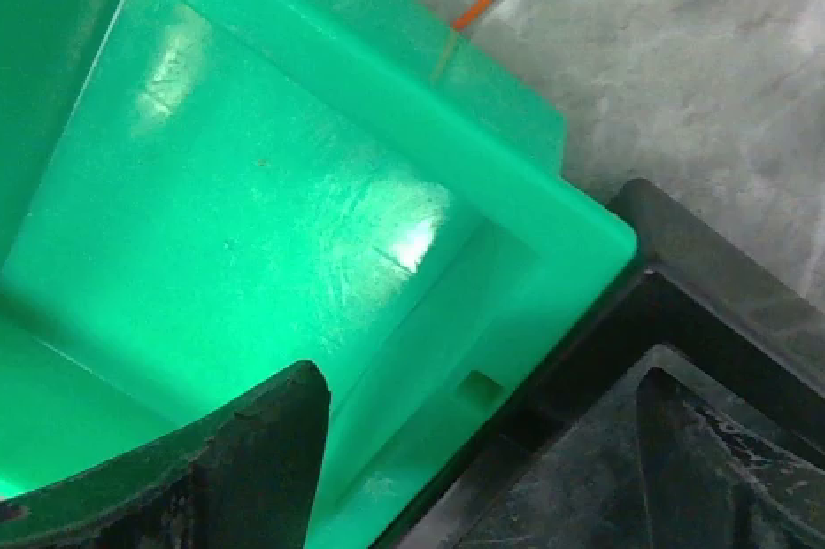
What's the distance to the green bin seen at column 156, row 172 from the camera position?
7.7 inches

what sideways move puts the gripper in line with the green bin?
Left by 3.4 inches

